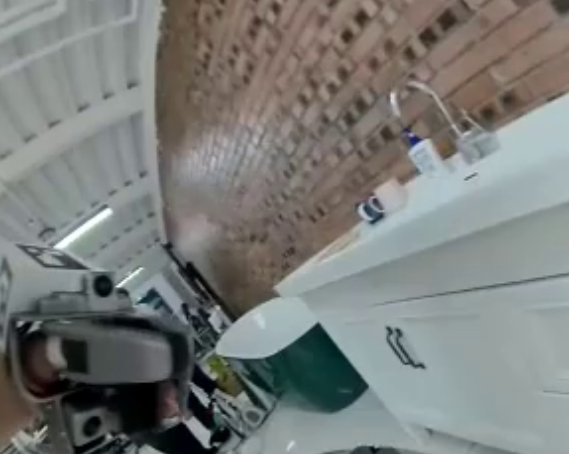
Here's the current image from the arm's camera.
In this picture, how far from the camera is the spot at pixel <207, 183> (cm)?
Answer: ~259.8 cm
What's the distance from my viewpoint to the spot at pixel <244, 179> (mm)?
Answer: ~2024 mm
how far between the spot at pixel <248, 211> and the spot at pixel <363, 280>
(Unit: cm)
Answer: ~168.5 cm
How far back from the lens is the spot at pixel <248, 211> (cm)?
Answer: ~222.0 cm
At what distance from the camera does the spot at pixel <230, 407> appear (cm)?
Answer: ~189.7 cm
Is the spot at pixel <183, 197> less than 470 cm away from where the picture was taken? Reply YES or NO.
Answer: YES
